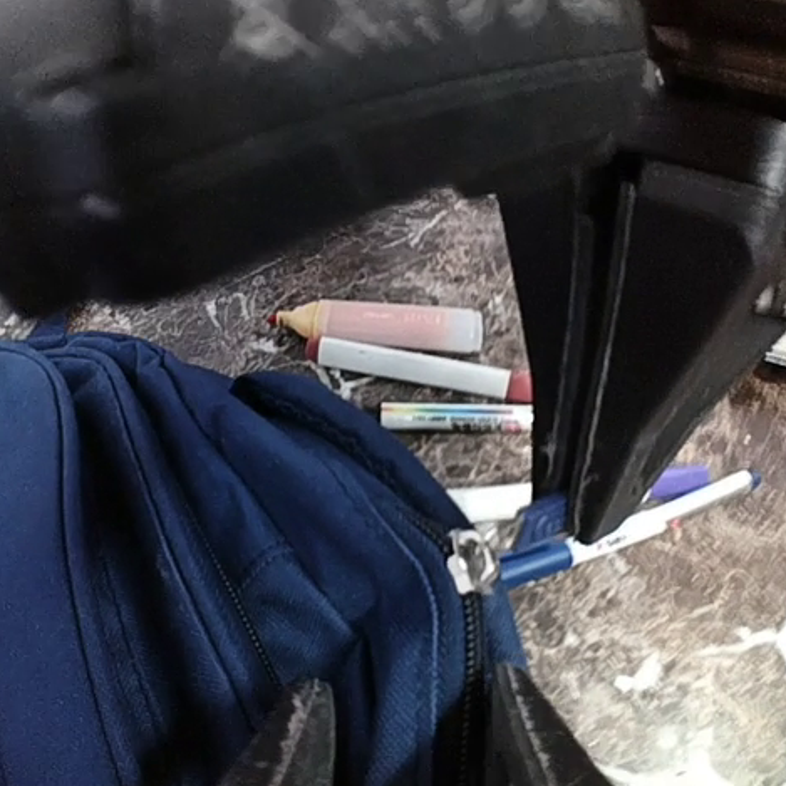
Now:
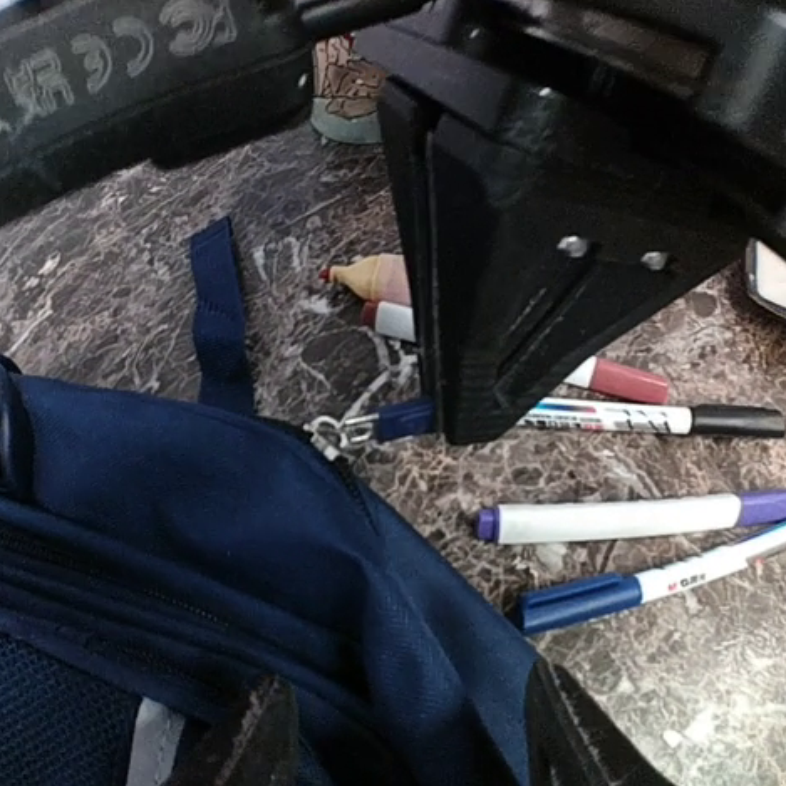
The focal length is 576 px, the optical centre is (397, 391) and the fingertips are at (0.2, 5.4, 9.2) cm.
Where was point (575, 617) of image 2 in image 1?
[515, 577]
